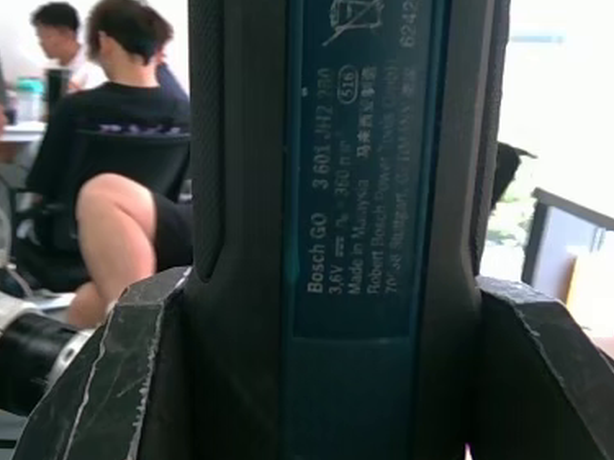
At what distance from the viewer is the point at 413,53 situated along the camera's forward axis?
6.3 cm

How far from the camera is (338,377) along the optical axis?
0.238 ft

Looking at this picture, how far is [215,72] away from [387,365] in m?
0.037

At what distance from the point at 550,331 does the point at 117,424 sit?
4.7cm

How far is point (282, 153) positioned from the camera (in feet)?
0.213

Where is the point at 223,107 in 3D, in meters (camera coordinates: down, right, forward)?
(-0.013, -0.009, 0.067)

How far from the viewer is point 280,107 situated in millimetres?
64

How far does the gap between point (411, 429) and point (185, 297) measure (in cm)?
3.2

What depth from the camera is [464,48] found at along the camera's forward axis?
6.4 cm

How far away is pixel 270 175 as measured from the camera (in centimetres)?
6.6

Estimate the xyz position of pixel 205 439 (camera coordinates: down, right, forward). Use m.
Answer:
(0.027, -0.013, 0.082)

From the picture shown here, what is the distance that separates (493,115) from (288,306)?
0.098 ft

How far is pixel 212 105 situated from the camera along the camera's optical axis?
6.7cm

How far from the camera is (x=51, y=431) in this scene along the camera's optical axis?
6.2 cm

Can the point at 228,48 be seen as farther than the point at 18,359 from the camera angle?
No

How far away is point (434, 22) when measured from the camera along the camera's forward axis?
0.062m

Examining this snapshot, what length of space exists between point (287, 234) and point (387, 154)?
0.043 feet

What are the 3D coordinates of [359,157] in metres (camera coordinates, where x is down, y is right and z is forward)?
(-0.007, 0.005, 0.065)

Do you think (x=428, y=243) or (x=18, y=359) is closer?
(x=428, y=243)
